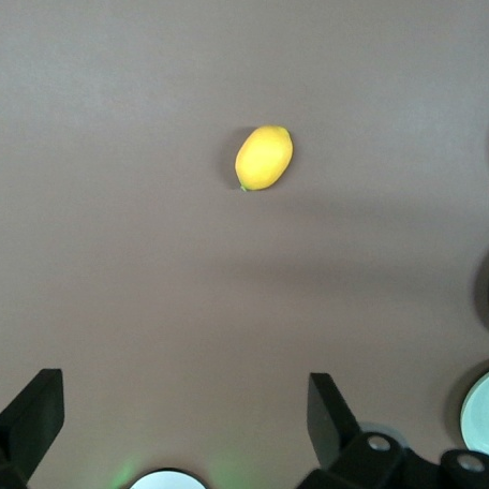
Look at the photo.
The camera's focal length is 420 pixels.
### For a 0.04 m opening, is the yellow lemon located at 265,156 narrow enough? Answer yes or no.
No

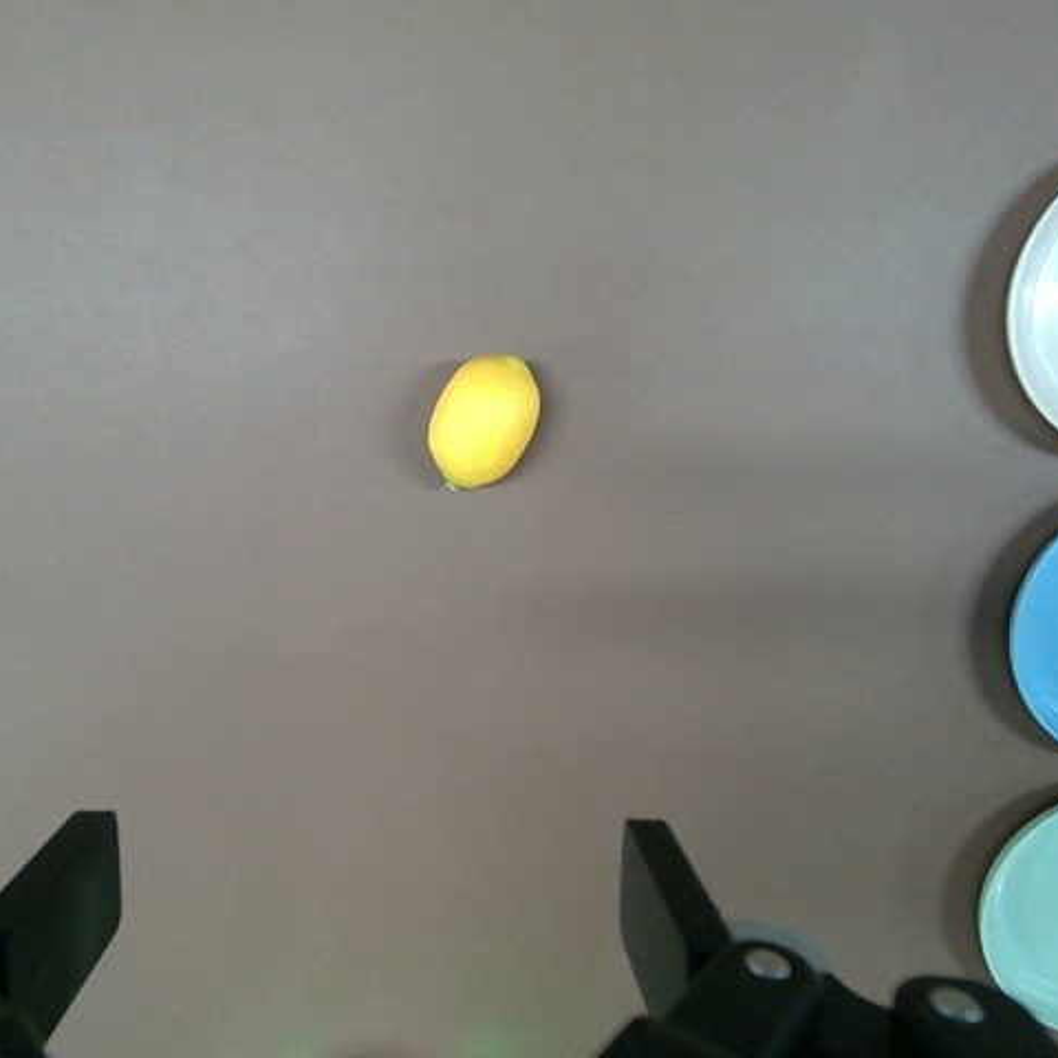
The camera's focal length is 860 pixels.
### For a 0.04 m opening, is the lemon located at 490,402 narrow enough? Answer yes or no.
No

